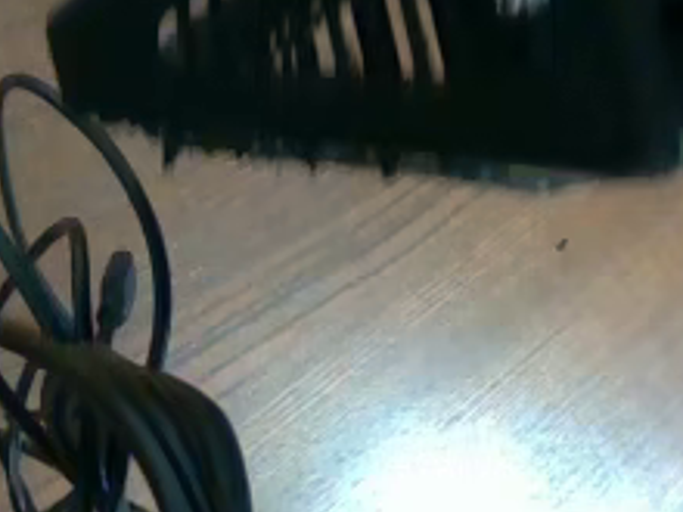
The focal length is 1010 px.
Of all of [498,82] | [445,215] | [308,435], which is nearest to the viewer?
[498,82]

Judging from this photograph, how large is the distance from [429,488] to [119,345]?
0.483 feet

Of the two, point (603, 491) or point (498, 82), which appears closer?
point (498, 82)

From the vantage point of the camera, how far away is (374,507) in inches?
15.80

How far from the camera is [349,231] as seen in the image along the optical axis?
1.385 ft

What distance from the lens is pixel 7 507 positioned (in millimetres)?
320

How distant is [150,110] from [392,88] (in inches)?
1.31

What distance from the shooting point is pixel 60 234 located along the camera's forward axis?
34.6 cm

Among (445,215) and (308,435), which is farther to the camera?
(445,215)

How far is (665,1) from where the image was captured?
0.122 m

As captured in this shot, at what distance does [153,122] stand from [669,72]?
0.066 metres

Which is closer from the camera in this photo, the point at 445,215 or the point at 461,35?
the point at 461,35

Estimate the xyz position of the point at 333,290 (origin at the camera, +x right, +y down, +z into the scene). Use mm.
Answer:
(-4, 14, 412)

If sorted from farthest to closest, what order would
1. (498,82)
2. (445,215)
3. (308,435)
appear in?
(445,215) > (308,435) > (498,82)

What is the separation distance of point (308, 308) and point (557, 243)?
0.477 ft

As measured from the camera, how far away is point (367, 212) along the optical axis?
42.9 centimetres

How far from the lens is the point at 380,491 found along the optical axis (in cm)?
40.5

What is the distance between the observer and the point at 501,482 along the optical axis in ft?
1.446

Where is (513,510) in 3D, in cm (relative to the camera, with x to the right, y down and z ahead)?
(7.5, 11.2, 44.2)

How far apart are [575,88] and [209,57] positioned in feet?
0.157

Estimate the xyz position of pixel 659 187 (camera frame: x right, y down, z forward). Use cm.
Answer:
(16.3, -3.4, 54.0)

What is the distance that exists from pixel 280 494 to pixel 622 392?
197 mm

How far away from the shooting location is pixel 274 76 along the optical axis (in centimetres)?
13.6
